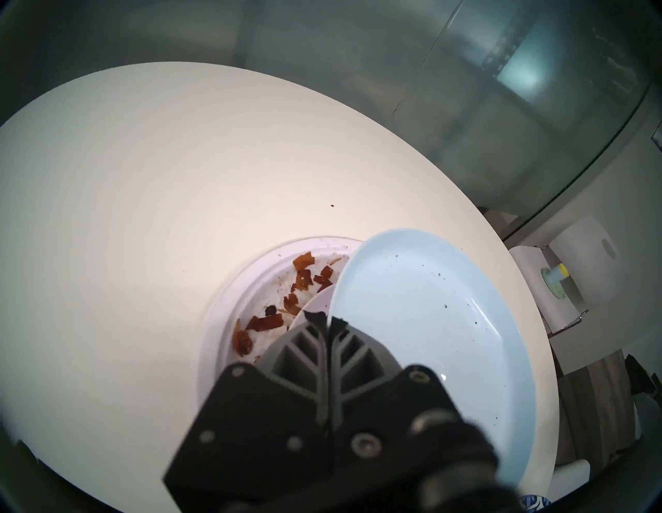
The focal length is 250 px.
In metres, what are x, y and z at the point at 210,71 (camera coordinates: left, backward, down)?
(0.225, -0.421, -0.348)

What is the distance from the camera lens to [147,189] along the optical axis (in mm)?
231

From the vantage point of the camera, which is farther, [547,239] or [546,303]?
[547,239]

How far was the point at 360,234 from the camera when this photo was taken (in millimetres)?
314

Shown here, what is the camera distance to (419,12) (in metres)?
0.502

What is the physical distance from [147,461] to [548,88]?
1.308 metres

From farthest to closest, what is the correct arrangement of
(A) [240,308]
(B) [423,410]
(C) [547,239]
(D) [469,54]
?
1. (C) [547,239]
2. (D) [469,54]
3. (A) [240,308]
4. (B) [423,410]

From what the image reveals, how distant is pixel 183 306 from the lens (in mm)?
187

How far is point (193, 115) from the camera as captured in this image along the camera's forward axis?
32.6 cm

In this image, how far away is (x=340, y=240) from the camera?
0.863ft

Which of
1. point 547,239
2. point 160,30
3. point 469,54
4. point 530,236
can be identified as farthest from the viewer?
point 530,236

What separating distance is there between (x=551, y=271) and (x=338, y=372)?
154.7 centimetres

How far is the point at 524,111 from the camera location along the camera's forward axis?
797mm

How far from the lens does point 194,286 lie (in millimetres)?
199

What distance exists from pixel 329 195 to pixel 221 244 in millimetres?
162

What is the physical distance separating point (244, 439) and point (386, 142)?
1.822 ft

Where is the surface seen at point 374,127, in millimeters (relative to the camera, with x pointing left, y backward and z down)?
(-99, -536, -280)

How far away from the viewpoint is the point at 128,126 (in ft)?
0.875

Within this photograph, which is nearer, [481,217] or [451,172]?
[481,217]

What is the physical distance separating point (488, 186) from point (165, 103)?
1309 millimetres

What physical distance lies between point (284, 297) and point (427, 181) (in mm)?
392

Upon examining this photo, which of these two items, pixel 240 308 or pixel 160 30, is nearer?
pixel 240 308

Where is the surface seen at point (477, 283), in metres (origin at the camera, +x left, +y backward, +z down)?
(-0.121, -0.197, 0.023)
